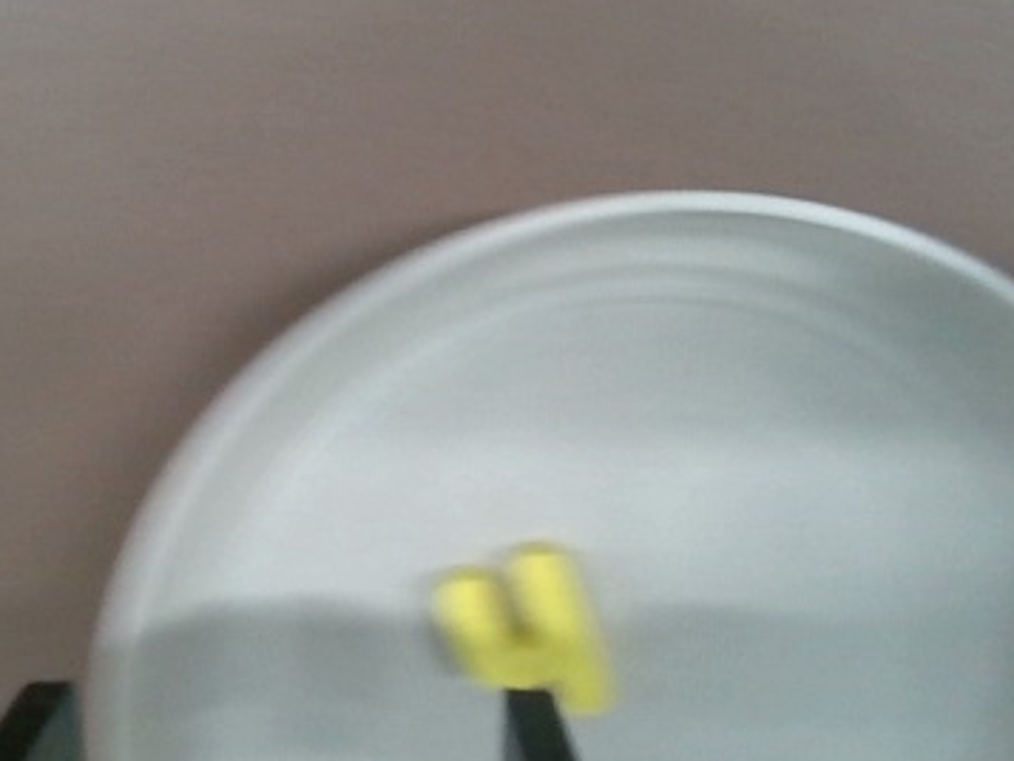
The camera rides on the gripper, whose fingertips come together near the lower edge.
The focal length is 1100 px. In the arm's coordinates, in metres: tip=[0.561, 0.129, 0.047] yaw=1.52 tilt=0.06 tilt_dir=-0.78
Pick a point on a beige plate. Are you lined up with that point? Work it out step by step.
Beige plate: at (302, 424)
Spot straight below the gripper: (317, 618)
Gap right in the picture ≈ -0.002 m
Gap up in the picture ≈ 0.040 m
Picture right, in the arm's axes = (cos(yaw), sin(yaw)) = (cos(1.52), sin(1.52)) = (0.051, 0.999)
Picture up, in the arm's axes = (-sin(yaw), cos(yaw)) = (-0.999, 0.051)
Move = gap right · picture right + gap up · picture up = -0.002 · (0.051, 0.999) + 0.040 · (-0.999, 0.051) = (-0.040, 0.000) m
Goal = tip + move = (0.561, 0.129) + (-0.040, 0.000) = (0.521, 0.129) m
Distance to move = √((-0.040)² + 0.000²) = 0.040 m
Lined up (within 0.02 m)? 0.040 ≥ 0.02, so no
